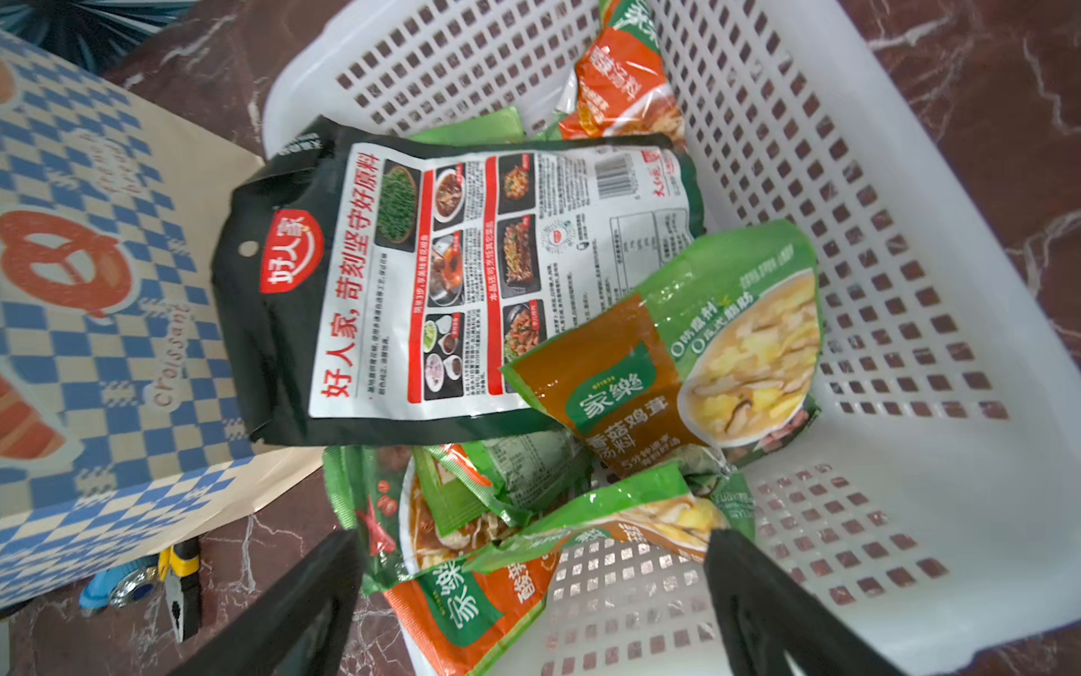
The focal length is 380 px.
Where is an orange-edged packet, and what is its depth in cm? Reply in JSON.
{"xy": [463, 613], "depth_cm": 18.0}
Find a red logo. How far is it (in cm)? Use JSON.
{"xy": [290, 254], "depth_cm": 19.8}
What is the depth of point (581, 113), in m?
0.257
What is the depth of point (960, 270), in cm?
13.0
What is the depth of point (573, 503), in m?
0.138
